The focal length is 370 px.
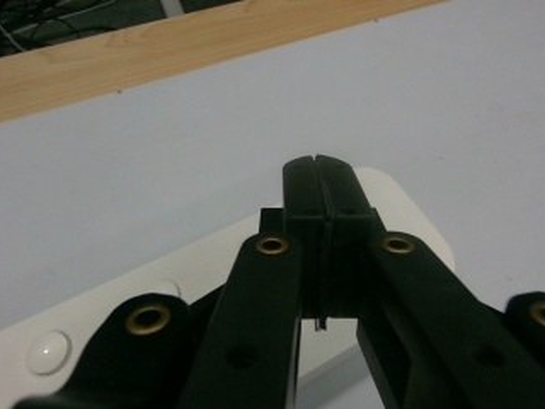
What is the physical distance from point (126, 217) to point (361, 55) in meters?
0.198

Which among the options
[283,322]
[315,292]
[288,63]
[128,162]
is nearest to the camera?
[283,322]

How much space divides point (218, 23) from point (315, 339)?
0.288 m

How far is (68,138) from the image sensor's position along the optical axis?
0.757 feet

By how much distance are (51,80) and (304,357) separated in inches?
11.00

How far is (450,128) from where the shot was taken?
233 mm

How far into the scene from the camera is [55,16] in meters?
1.437

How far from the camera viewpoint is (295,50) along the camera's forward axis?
27.3 cm

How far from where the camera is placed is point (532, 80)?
0.256 m

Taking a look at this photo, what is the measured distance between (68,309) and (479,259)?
0.622ft

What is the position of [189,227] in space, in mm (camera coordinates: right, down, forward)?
(-43, 12, 198)

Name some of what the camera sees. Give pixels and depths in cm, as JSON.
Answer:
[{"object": "glossy strip", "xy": [55, 341], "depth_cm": 13.5}]

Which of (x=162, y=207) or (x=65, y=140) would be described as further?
(x=65, y=140)

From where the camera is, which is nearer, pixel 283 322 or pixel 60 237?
pixel 283 322

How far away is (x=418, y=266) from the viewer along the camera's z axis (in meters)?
0.069

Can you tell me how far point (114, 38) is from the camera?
314mm

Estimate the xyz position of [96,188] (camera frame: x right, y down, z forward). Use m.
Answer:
(-0.099, -0.009, 0.212)

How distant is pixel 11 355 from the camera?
135 millimetres
